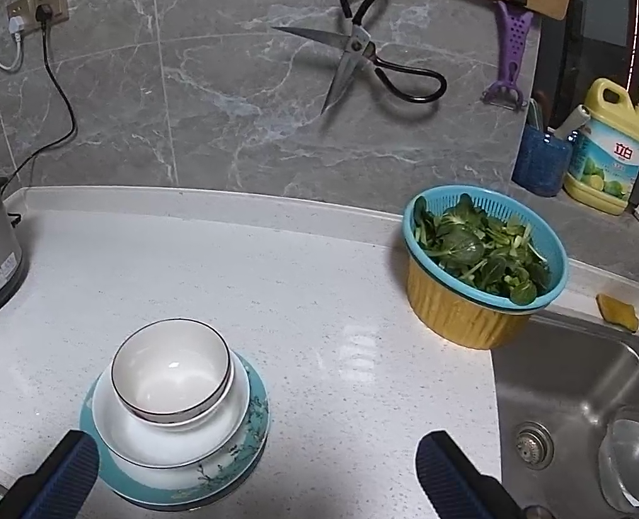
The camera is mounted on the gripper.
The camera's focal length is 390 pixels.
Q1. What's the depth of the point at (467, 310) in this frame?
A1. 521 millimetres

Q2. Guess how far the point at (400, 484) is from the lens.
A2. 384 millimetres

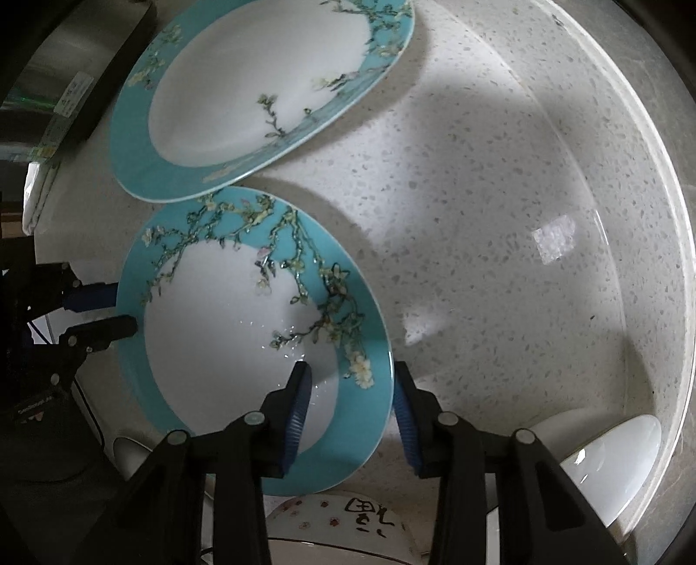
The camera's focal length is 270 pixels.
Q3. What's the depth of the point at (489, 383) in this frame?
A3. 129 millimetres

Q4. Guess how far the point at (283, 188) is from the lens.
A4. 130 millimetres

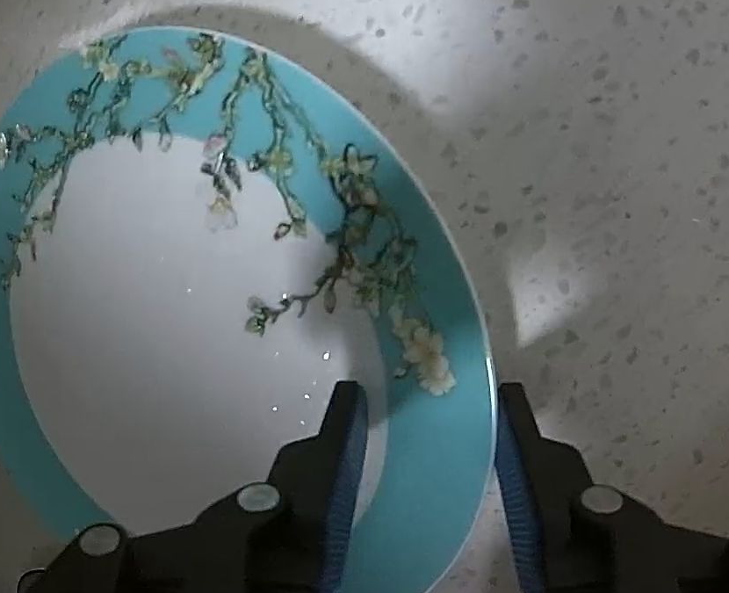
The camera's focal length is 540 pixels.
Q5. What's the depth of the point at (357, 238) in this frame?
A5. 133 millimetres

Q6. Guess how far the point at (201, 84) is from the lens.
A6. 132 millimetres

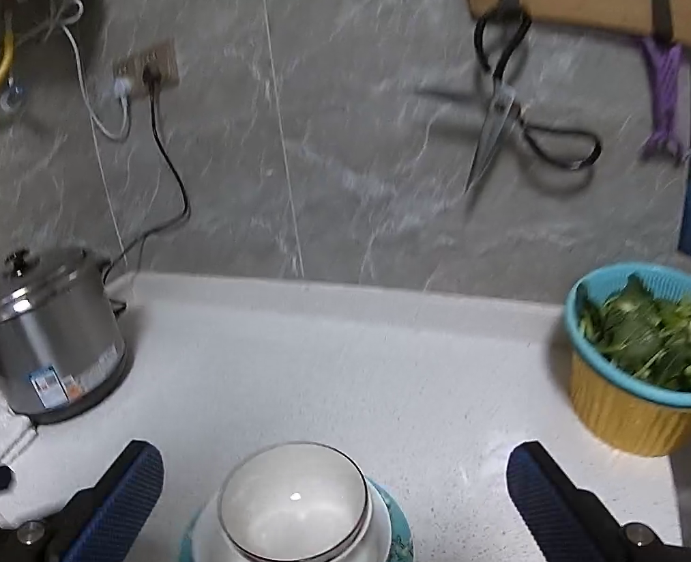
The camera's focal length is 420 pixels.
Q7. What's the depth of the point at (34, 369) in this frame?
A7. 503 millimetres

Q8. Guess how far the point at (527, 531) is from the lens.
A8. 351 millimetres

